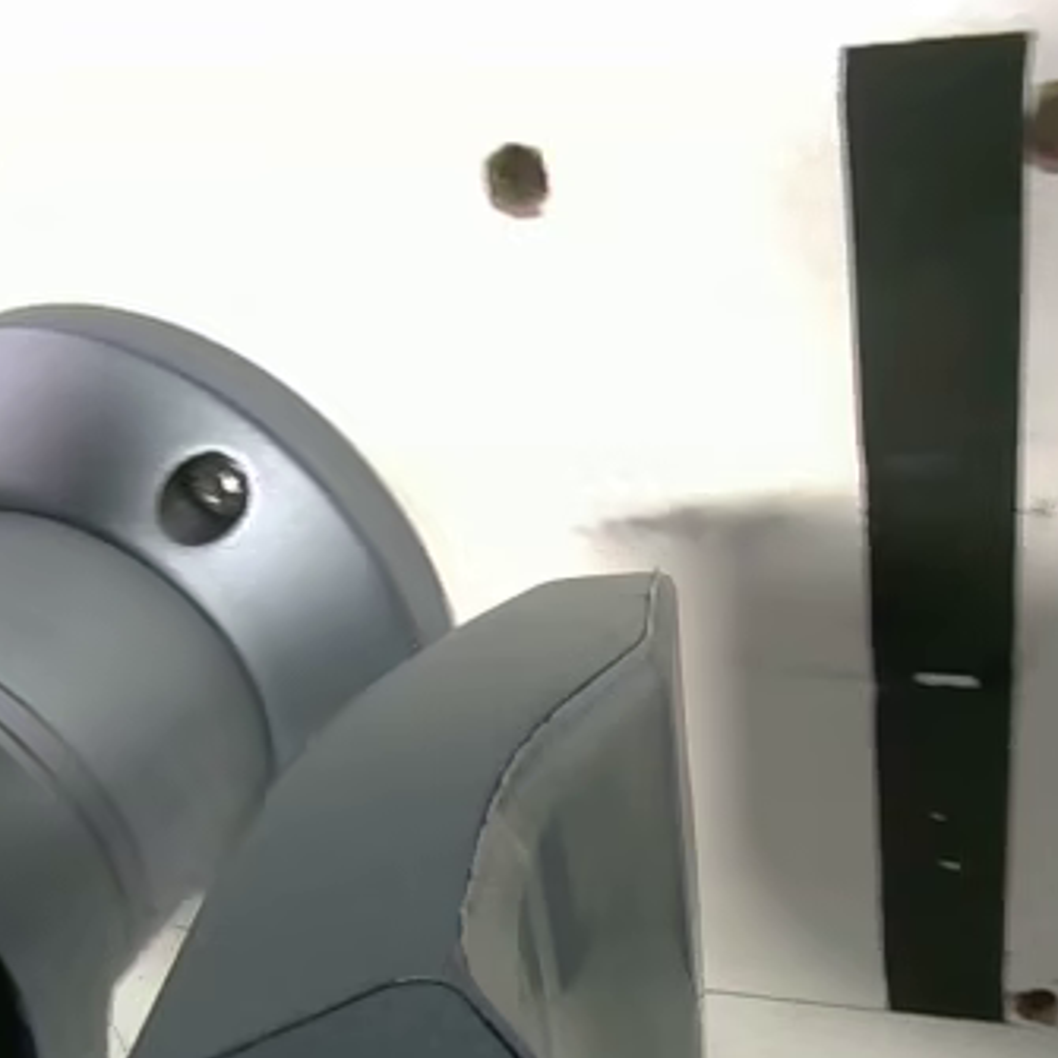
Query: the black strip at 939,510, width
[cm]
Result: 1.9 centimeters
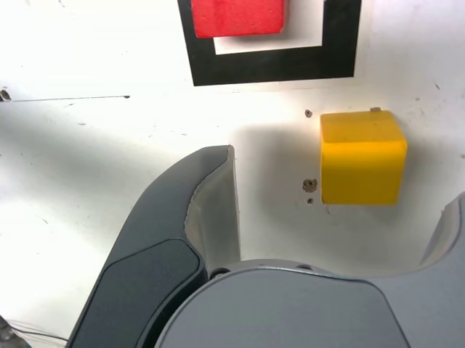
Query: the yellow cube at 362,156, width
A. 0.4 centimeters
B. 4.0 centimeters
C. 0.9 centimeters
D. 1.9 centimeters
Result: B
